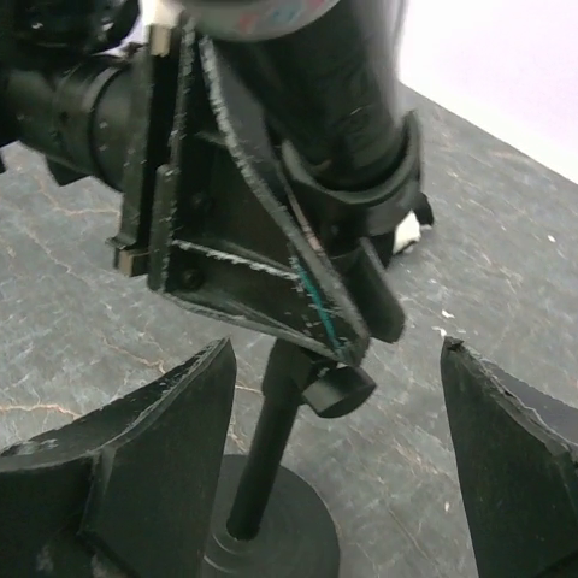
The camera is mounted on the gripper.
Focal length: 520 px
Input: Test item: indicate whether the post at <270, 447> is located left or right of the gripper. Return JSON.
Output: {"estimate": "left"}
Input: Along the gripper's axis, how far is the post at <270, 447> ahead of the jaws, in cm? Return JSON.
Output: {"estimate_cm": 1.2}
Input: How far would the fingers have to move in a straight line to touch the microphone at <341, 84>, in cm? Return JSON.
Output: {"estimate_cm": 7.1}
